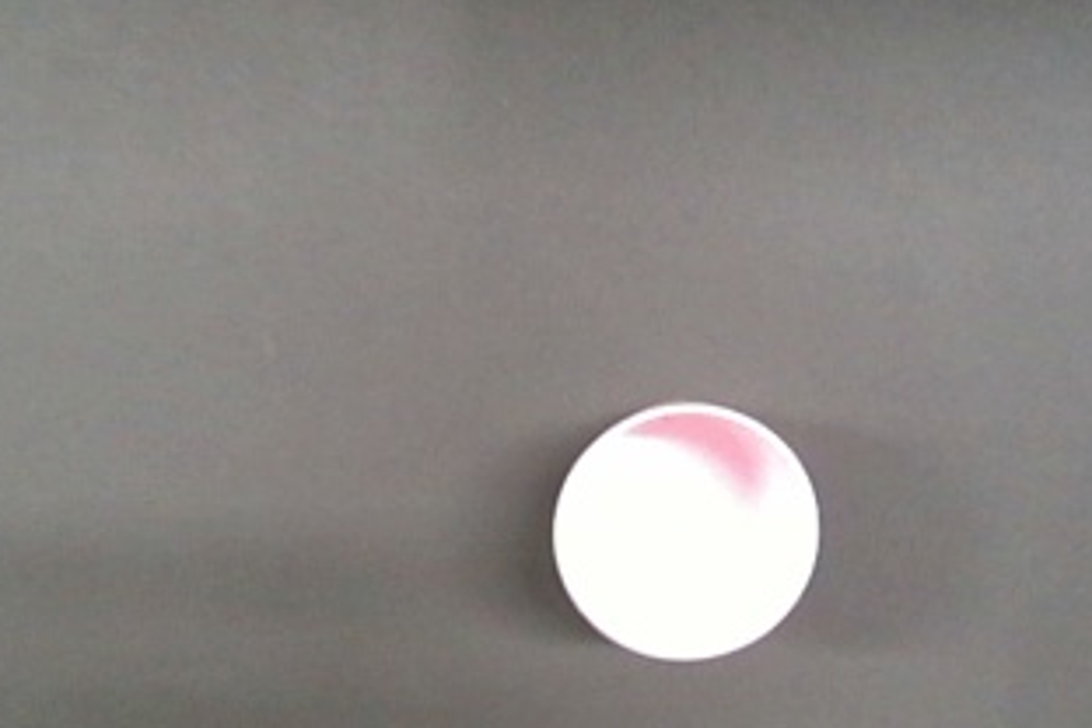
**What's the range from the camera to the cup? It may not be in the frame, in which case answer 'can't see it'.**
about 47.0 centimetres

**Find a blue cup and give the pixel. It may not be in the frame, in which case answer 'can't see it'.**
can't see it

